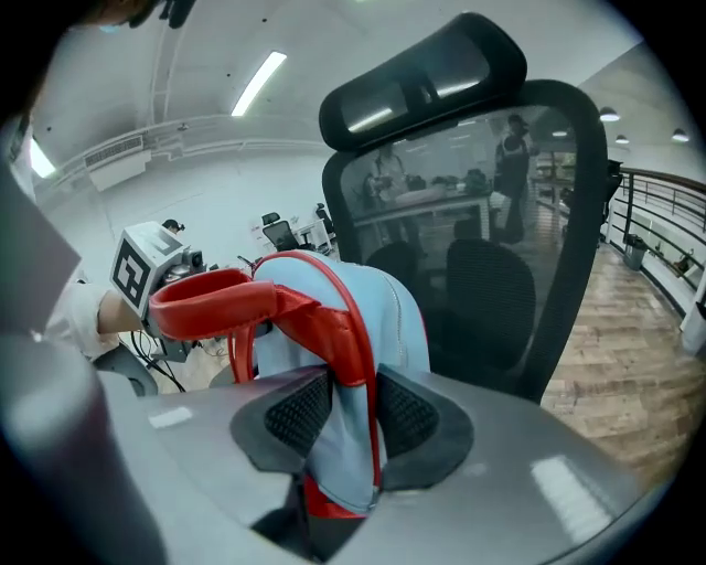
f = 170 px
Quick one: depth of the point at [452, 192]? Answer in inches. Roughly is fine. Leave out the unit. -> 9
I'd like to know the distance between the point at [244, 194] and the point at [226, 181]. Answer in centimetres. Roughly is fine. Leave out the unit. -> 45
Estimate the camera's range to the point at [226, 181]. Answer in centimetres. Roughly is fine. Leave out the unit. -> 248
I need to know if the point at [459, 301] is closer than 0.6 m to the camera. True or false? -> true
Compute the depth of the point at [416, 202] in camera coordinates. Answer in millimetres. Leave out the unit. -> 259
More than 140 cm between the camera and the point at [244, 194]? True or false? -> true
